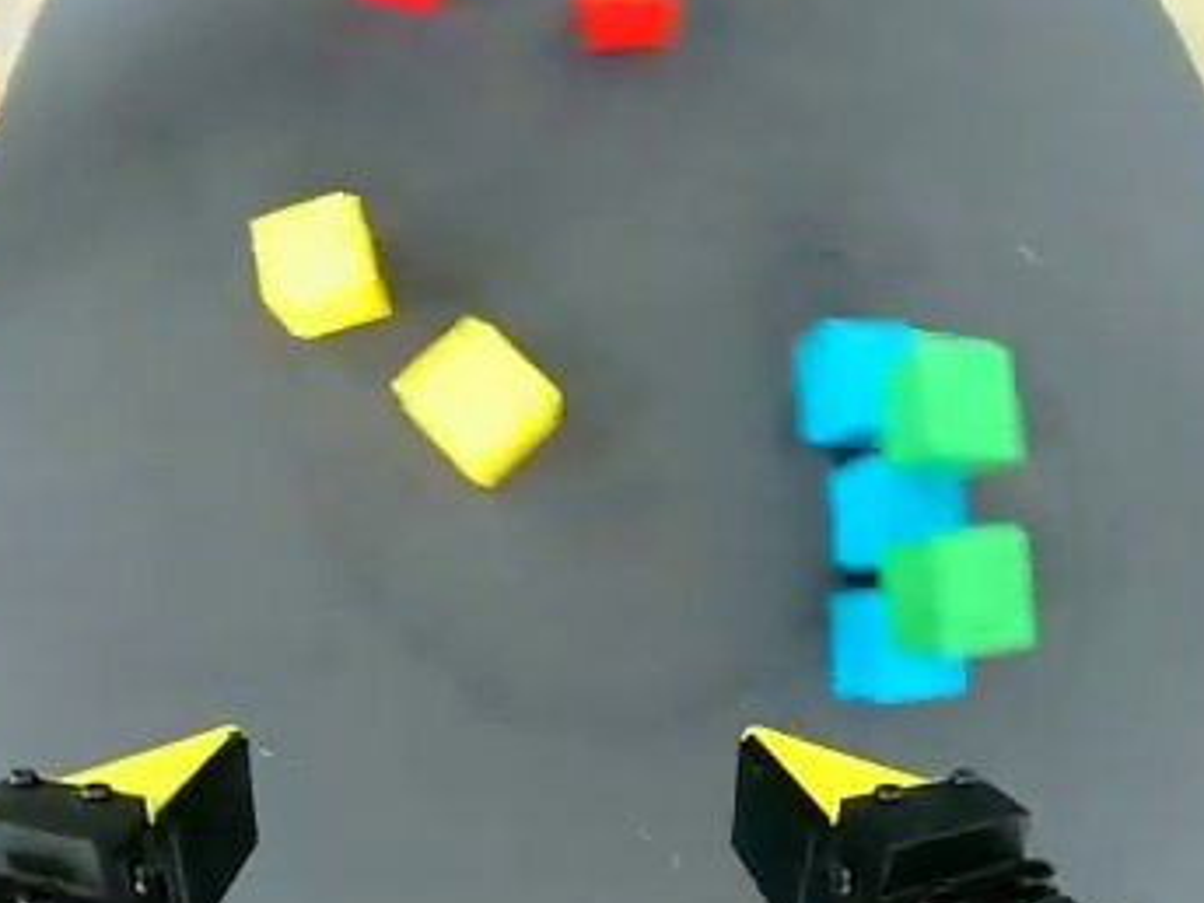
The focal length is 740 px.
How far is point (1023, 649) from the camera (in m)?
0.206
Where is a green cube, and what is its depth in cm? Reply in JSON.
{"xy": [960, 589], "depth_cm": 15.3}
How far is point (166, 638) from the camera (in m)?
0.211
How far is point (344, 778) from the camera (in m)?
0.204
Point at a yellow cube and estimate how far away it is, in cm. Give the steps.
Pixel: (470, 390)
Opposite edges: (427, 349), (529, 450)
Span in the image = √((529 - 427)² + (450 - 349)²) = 144 px
Actual span ≈ 3.8 cm
Distance from the camera = focal length × actual span / span in the image = 740 × 3.8 / 144 = 19.5 cm
